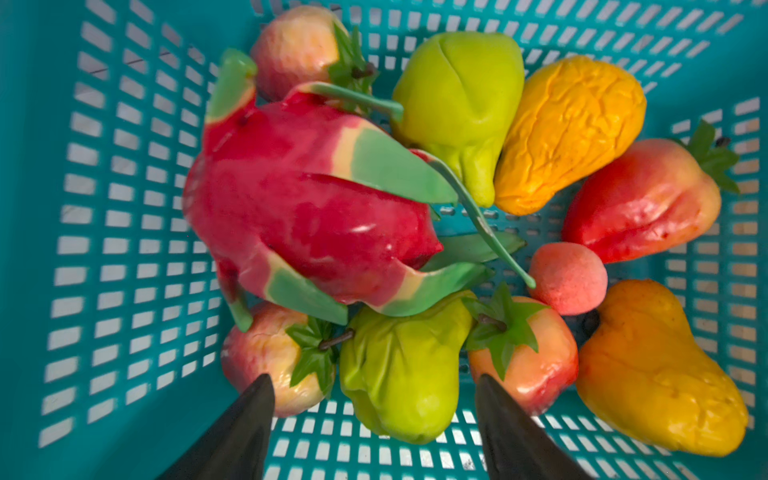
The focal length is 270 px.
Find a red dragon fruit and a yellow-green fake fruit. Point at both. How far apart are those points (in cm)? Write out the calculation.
Red dragon fruit: pixel (308, 195), depth: about 9.4 cm
Yellow-green fake fruit: pixel (460, 85), depth: about 12.3 cm
Difference across the image: about 8.0 cm
Depth difference = 12.3 - 9.4 = 2.9 cm
Straight-line distance = sqrt(difference across the image^2 + depth difference^2) = sqrt(8.0^2 + 2.9^2) = 8.5 cm
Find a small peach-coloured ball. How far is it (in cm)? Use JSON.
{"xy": [569, 274], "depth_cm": 15.1}
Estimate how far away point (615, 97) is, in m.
0.127
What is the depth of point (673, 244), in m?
0.149
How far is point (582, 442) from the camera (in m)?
0.154
